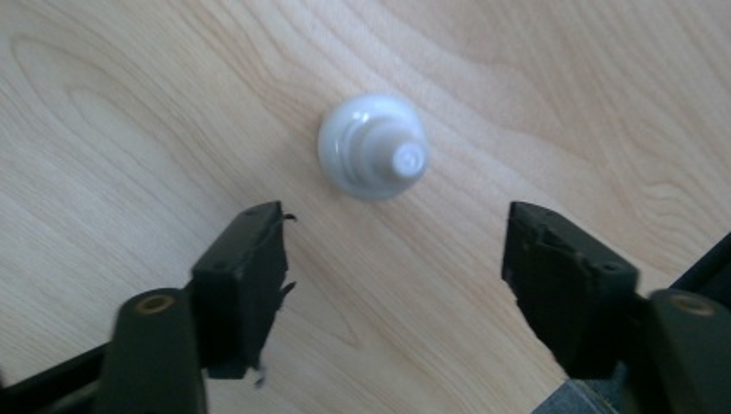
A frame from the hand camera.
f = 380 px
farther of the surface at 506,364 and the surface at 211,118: surface at 506,364
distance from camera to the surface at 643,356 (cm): 6.3
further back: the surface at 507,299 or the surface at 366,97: surface at 507,299
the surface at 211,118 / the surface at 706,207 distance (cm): 23.1
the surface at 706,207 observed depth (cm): 18.1
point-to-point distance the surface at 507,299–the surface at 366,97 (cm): 11.3
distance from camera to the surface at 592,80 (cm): 15.8
